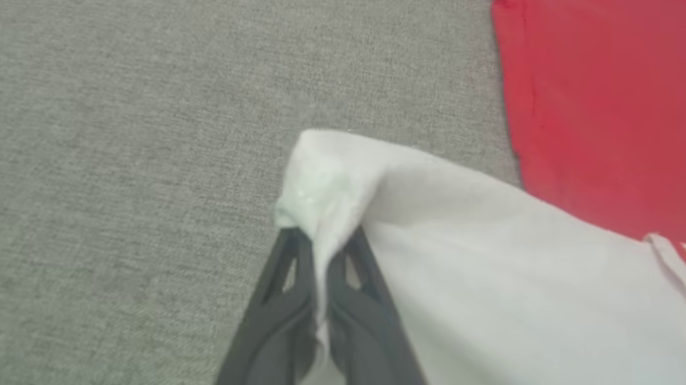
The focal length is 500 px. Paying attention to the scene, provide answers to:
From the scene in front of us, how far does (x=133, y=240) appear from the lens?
136 mm

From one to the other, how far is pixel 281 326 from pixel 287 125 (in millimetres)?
108

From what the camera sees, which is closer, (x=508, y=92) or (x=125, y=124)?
(x=125, y=124)

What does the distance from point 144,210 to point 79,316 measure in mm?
34

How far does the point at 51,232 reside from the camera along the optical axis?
0.135 m

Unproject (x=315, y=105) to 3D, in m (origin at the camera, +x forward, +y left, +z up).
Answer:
(0.180, 0.010, 0.032)

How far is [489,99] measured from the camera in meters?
0.195

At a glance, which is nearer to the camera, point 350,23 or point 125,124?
point 125,124

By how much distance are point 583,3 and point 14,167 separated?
26.3cm

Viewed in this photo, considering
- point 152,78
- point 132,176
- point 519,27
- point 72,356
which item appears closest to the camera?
point 72,356

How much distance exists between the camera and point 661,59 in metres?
0.227

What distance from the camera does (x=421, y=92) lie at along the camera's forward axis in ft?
0.630

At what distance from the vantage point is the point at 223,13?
0.702 ft

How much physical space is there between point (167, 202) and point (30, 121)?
59mm

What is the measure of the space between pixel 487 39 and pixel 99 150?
169 mm

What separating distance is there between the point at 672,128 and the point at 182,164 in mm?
184

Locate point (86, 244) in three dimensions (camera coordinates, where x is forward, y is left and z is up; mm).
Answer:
(134, 69, -14)

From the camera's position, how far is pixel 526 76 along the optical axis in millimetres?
202

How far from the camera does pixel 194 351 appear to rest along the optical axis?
0.120 meters

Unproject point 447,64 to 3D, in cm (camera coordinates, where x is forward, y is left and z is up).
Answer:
(20.7, -4.4, 5.4)

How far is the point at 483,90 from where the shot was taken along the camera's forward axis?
0.198 m

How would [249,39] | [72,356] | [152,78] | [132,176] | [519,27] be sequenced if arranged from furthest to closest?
[519,27] → [249,39] → [152,78] → [132,176] → [72,356]

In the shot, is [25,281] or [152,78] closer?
[25,281]
